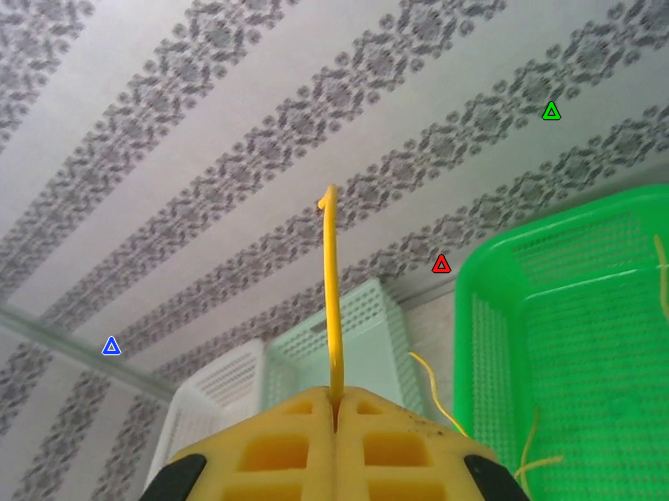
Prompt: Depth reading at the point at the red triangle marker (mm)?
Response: Looks like 662 mm.

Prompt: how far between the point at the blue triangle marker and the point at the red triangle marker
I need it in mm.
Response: 734 mm or so.

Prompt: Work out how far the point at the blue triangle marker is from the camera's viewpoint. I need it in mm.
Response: Looks like 907 mm.

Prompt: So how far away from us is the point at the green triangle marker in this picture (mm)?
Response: Looks like 475 mm.

